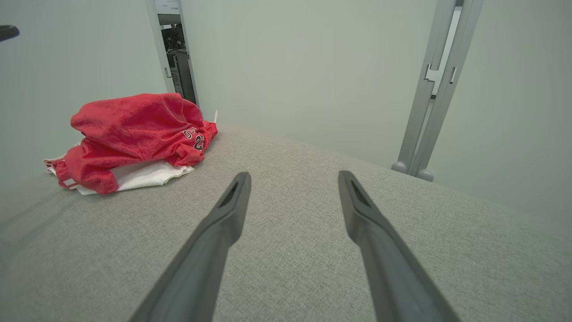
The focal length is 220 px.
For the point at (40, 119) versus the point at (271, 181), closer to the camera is the point at (271, 181).
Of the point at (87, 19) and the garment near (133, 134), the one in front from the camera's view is the garment near (133, 134).
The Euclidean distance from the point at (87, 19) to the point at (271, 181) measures 30.3 inches.
